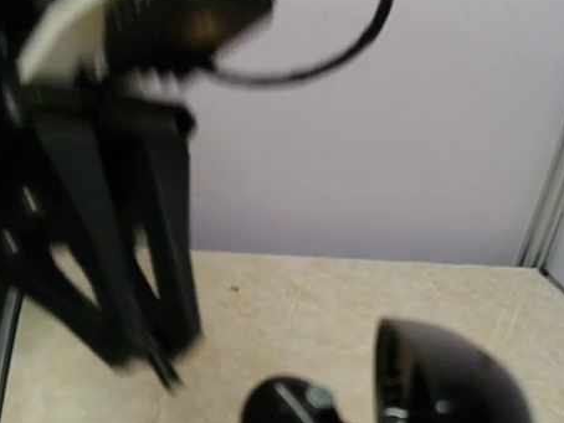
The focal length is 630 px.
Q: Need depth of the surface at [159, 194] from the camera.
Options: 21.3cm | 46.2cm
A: 21.3cm
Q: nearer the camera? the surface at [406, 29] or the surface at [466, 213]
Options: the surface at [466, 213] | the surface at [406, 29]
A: the surface at [406, 29]
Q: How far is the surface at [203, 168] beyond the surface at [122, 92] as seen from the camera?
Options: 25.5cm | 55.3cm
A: 55.3cm
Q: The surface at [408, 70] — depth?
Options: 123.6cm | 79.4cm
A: 79.4cm
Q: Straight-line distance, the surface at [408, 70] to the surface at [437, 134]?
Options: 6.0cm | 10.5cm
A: 10.5cm
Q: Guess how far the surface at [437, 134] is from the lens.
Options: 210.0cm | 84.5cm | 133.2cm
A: 84.5cm
